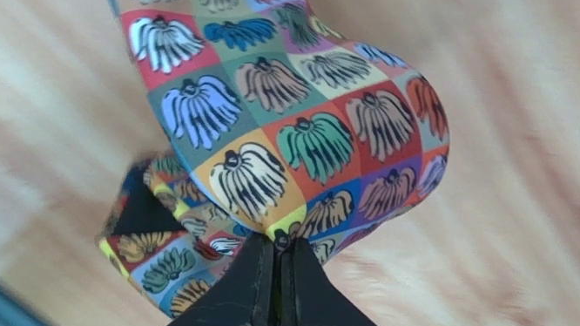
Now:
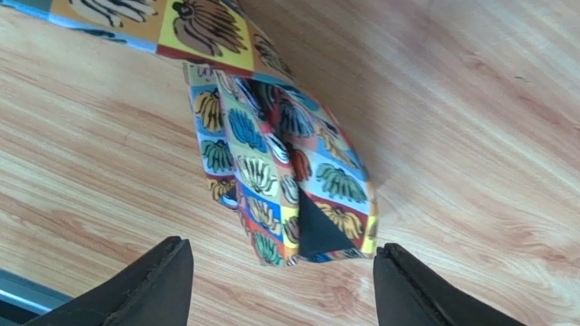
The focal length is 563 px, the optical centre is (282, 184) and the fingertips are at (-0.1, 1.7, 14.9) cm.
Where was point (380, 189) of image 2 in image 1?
[424, 231]
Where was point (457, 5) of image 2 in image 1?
[538, 89]
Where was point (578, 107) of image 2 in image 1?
out of view
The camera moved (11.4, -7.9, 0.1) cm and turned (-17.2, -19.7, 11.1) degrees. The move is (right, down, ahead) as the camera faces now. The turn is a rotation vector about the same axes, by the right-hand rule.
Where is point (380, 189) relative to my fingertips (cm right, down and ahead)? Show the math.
Same point in image 1: (424, 231)
Lens distortion: small
Corrected for the turn = (424, 231) rotated by (17.2, 19.7, -11.1) degrees = (658, -4)
Disparity in x = 658 - 380 = 278 px
Pixels from centre = 658 - 282 = 376 px
Depth = (focal length · move right - pixels from centre · move ahead) / disparity = (563 · 11.4 - 376 · 0.1) / 278 = (6418.2 - 37.6) / 278 = 6380.6 / 278 = 23.0 cm
Right of the camera = (x - centre x) · depth / focal length = (380 - 282) · 23.0 / 563 = 4.0 cm
Down from the camera = (y - centre y) · depth / focal length = (189 - 184) · 23.0 / 563 = 0.2 cm
From the fingertips = (right, down, depth) - fingertips = (4.0, 0.2, 23.0) - (-0.1, 1.7, 14.9) = (4.1, -1.5, 8.1) cm
Is that point where the fingertips would close? no
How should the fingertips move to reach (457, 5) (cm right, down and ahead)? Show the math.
Same point in image 1: (538, 89)
Lens distortion: small
Corrected for the turn = (538, 89) rotated by (17.2, 19.7, -11.1) degrees = (837, -256)
Disparity in x = 837 - 457 = 380 px
Pixels from centre = 837 - 282 = 555 px
Depth = (focal length · move right - pixels from centre · move ahead) / disparity = (563 · 11.4 - 555 · 0.1) / 380 = (6418.2 - 55.5) / 380 = 6362.7 / 380 = 16.7 cm
Right of the camera = (x - centre x) · depth / focal length = (457 - 282) · 16.7 / 563 = 5.2 cm
Down from the camera = (y - centre y) · depth / focal length = (5 - 184) · 16.7 / 563 = -5.3 cm
From the fingertips = (right, down, depth) - fingertips = (5.2, -5.3, 16.7) - (-0.1, 1.7, 14.9) = (5.3, -7.0, 1.8) cm
Is that point where the fingertips would close? no
